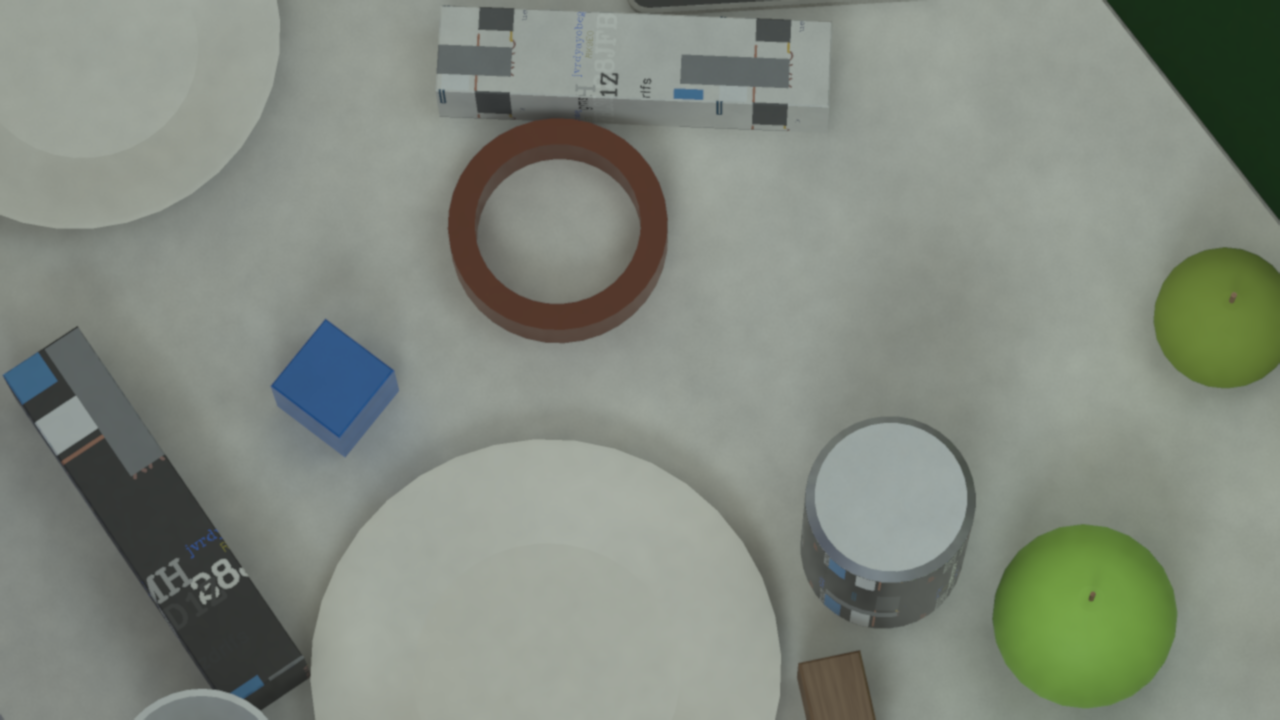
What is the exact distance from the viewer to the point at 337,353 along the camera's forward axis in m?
2.214

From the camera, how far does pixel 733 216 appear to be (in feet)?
7.446

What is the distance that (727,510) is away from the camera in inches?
87.99

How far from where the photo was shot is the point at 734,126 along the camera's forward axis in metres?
2.275

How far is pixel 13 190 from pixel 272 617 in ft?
0.799

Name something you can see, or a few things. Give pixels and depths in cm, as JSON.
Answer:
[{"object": "can", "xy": [886, 521], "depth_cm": 212.0}, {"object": "box", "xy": [634, 68], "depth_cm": 224.5}]

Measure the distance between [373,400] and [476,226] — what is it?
0.101 m

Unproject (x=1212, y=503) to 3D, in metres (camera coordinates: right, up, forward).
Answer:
(0.261, -0.065, 2.233)

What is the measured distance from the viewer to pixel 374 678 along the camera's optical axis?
2.207m

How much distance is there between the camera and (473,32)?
225.0 cm

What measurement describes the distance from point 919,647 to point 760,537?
0.088m

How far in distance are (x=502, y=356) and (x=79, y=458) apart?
0.202m

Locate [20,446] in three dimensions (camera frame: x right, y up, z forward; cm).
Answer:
(-28.4, -4.0, 224.6)

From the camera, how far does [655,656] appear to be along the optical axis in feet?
7.265

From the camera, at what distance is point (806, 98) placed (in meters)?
2.241
